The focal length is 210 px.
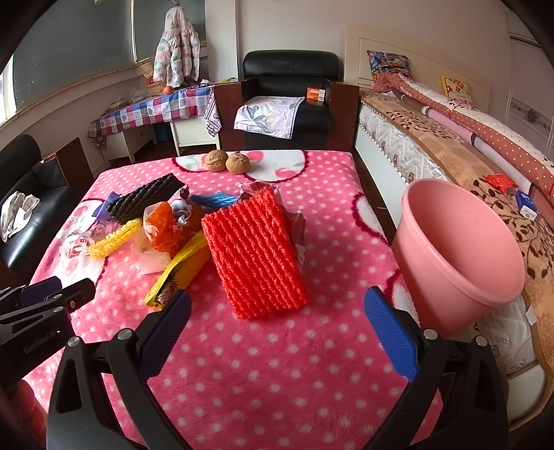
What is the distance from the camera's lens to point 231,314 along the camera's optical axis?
6.63 inches

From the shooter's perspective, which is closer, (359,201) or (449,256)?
(359,201)

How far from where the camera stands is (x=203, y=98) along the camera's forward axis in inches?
46.72

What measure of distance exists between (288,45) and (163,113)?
4.027 ft

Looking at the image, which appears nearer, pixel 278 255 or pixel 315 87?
pixel 278 255

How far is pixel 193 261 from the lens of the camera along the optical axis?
0.184 m

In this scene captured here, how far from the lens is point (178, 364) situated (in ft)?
0.427

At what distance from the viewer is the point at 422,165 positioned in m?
0.569

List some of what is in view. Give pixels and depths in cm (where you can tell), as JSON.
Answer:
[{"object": "table", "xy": [312, 363], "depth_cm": 13.5}, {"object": "red foam net", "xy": [255, 258]}]

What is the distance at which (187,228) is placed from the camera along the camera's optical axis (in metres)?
0.207

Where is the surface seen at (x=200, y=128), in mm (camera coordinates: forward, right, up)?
(1383, -570, 733)

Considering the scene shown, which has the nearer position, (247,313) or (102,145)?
(247,313)

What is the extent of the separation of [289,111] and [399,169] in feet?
2.566

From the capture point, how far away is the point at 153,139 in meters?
1.816

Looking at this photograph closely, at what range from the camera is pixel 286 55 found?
1.344m

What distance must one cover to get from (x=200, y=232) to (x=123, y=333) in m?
0.154

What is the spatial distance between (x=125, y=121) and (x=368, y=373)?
199.7 centimetres

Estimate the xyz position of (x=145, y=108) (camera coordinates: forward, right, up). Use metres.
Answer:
(1.194, -0.996, 0.906)
